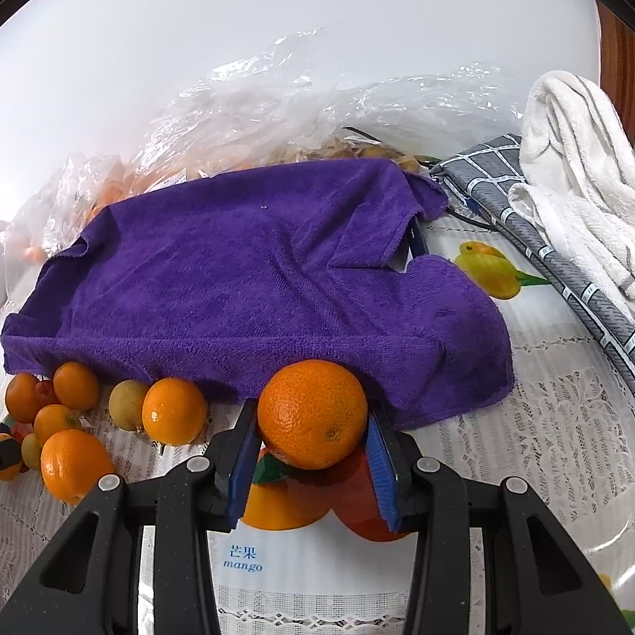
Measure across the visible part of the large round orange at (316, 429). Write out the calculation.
Real span ≈ 3.9 cm
Edges: (298, 362), (327, 468)
Apparent span = sqrt((327 - 298)^2 + (468 - 362)^2) = 110 px
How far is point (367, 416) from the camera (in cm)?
10.3
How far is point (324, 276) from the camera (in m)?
0.19
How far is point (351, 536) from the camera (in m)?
0.10
